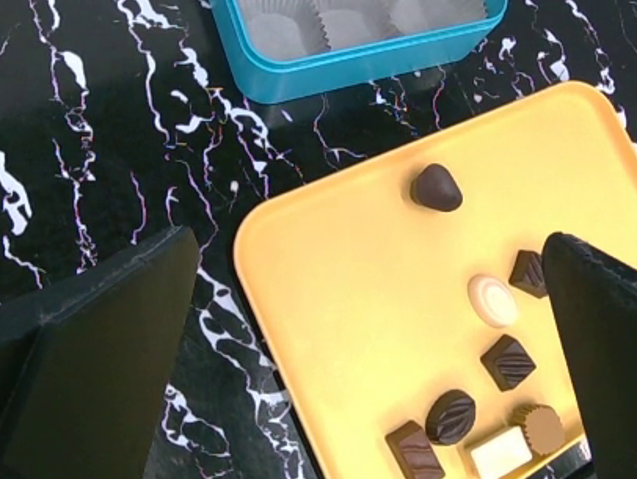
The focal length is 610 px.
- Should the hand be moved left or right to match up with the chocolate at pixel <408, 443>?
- Pretty sure it's right.
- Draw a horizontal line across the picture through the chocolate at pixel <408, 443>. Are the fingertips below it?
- No.
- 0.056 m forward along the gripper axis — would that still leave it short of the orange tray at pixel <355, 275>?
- yes
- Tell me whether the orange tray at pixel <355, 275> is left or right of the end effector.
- Hmm, left.
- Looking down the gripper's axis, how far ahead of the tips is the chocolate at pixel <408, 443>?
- 0.026 m forward.
